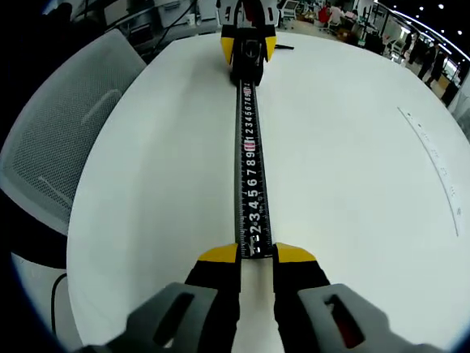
please estimate depth for the tape measure
Answer in cm. Tell me briefly.
Approximately 11.6 centimeters.
the tape measure how wide
Answer in cm. Tell me briefly.
Best guess: 2.5 centimeters.
